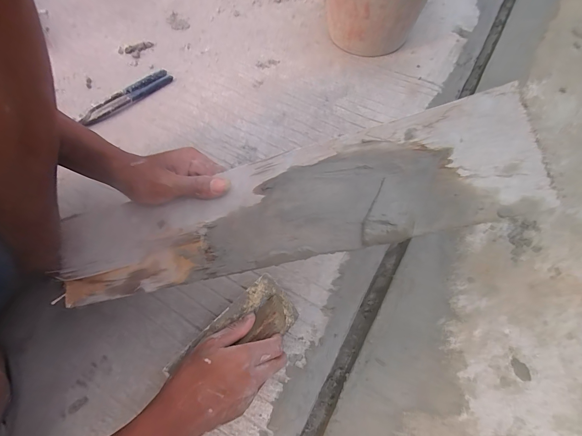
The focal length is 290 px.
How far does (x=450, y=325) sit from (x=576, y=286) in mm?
184

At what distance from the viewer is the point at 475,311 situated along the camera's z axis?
389mm

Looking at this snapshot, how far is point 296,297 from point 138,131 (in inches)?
17.76

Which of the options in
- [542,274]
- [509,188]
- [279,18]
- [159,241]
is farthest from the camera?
[279,18]

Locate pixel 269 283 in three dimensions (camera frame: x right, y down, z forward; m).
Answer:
(-0.029, 0.087, 0.384)

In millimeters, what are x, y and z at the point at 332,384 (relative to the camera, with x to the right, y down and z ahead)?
(56, 227, 389)

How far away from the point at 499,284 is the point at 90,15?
3.411ft

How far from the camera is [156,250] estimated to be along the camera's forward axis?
30.8 centimetres

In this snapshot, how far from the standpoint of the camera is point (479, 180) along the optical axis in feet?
0.846

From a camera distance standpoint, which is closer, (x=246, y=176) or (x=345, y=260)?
(x=246, y=176)

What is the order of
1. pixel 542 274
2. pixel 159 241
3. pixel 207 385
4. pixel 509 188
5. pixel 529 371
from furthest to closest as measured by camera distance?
pixel 542 274
pixel 529 371
pixel 159 241
pixel 207 385
pixel 509 188

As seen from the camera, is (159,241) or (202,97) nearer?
(159,241)

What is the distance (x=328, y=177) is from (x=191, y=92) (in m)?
0.482

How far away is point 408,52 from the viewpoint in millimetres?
665

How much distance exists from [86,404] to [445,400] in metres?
0.443

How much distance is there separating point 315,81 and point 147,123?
362 millimetres

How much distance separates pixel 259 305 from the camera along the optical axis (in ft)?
1.235

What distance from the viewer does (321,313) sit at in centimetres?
40.9

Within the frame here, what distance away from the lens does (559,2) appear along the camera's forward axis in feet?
2.415

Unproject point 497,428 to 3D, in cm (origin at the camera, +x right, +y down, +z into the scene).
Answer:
(23.4, 23.9, 32.6)

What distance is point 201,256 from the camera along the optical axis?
29.6 cm

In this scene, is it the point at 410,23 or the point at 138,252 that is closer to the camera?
the point at 138,252

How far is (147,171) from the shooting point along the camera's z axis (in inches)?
11.48
